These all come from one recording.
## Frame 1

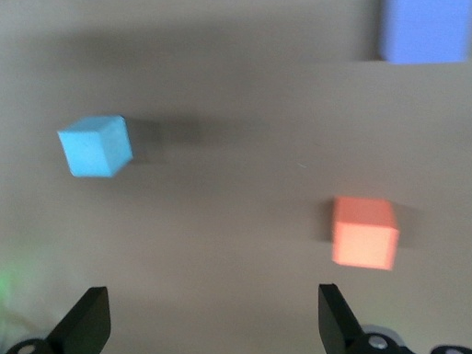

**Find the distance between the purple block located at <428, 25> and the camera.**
Approximately 29.0 cm.

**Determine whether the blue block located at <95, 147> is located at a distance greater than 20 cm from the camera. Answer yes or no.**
Yes.

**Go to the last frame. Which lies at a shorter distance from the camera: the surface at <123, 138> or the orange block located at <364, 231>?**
The orange block located at <364, 231>.

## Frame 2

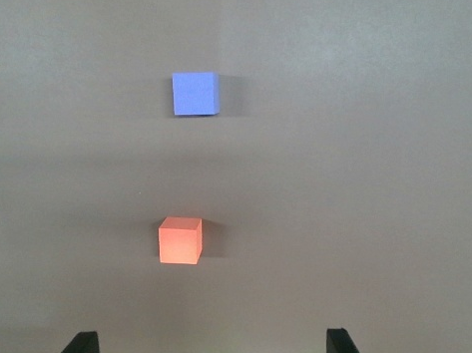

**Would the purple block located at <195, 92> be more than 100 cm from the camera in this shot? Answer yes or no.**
No.

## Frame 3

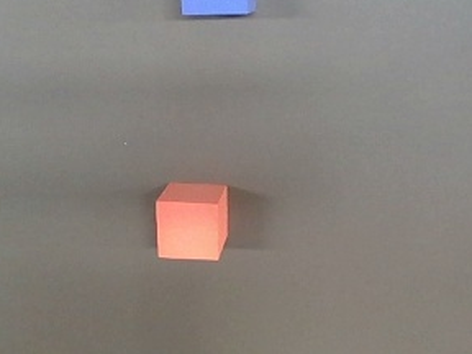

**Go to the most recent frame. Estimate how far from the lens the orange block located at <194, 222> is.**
Approximately 63.4 cm.

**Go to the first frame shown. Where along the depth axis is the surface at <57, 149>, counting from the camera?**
Approximately 52.6 cm.

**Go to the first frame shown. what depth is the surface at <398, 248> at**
Approximately 47.3 cm.

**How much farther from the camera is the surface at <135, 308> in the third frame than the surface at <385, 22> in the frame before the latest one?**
16.6 cm.

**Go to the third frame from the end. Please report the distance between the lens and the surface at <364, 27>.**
Approximately 35.4 cm.

